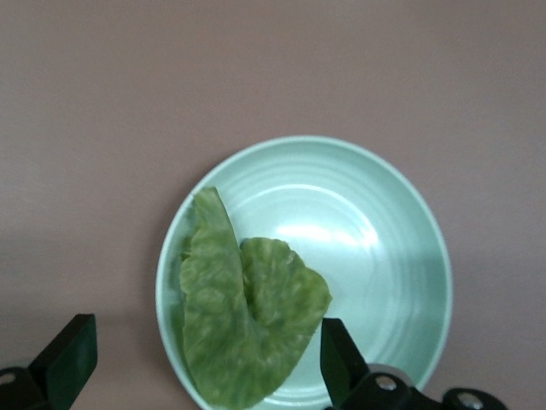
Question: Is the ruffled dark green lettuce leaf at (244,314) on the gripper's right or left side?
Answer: Right

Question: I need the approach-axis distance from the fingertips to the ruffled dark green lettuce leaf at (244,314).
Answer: 0.06 meters

